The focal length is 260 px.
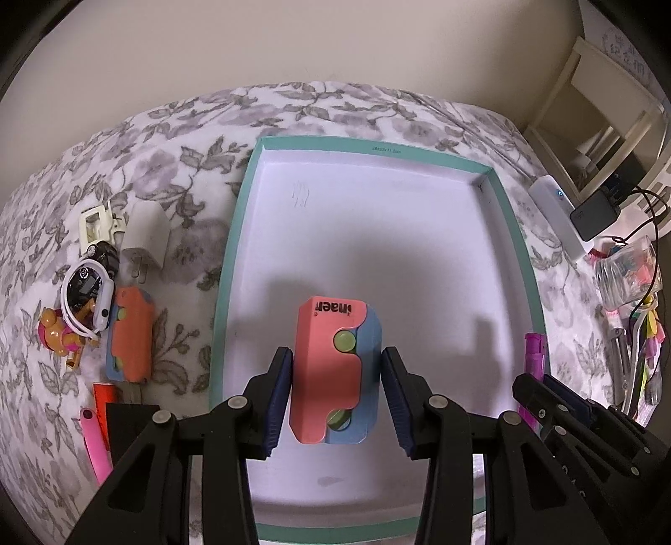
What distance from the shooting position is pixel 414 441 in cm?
6.5

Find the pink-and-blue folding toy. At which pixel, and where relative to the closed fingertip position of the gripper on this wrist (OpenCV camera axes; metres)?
[335,369], offset (0.001, 0.001, -0.021)

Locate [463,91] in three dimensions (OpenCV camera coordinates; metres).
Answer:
(0.231, -0.351, 0.315)

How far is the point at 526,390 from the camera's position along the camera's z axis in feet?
0.383

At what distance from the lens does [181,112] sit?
0.842 feet

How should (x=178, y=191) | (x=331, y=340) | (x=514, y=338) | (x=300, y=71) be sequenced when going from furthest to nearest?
(x=300, y=71)
(x=178, y=191)
(x=514, y=338)
(x=331, y=340)

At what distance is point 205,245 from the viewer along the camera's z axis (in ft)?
0.607

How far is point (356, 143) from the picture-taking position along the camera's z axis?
0.201 m

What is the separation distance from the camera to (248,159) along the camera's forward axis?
21.9 centimetres

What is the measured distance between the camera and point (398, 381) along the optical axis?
3.58 inches

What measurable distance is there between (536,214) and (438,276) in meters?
0.195

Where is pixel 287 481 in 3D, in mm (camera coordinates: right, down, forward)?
(-30, 123, 129)

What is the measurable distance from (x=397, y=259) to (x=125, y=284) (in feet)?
0.747

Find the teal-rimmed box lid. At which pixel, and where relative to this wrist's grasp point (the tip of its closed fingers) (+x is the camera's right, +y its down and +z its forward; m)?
(524, 268), offset (0.162, -0.051, 0.045)

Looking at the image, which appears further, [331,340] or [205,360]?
[205,360]

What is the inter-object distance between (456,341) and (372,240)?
99 millimetres

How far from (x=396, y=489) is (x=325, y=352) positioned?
118 mm

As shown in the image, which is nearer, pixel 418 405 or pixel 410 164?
pixel 418 405

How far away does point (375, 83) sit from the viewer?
1.015 feet
